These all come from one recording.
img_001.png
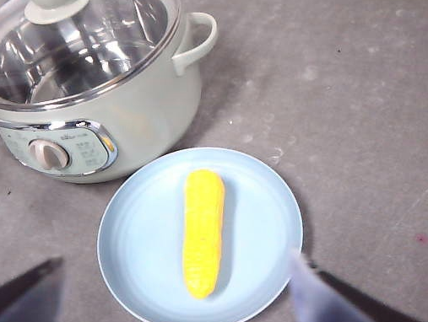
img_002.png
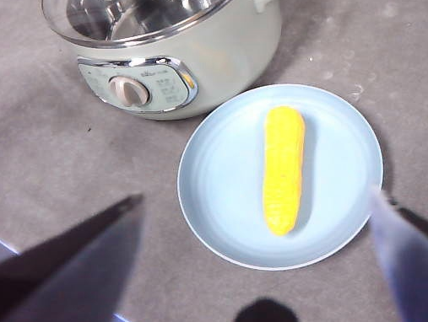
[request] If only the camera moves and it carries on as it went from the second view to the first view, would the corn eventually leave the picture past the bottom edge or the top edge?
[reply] the bottom edge
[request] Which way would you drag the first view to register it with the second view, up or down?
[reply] up
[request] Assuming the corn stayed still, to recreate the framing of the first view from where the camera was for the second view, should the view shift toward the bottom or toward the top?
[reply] toward the top
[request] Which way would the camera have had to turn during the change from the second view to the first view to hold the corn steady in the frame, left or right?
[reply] left
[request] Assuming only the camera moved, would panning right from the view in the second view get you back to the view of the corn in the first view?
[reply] yes
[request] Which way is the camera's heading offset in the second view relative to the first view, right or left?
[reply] left
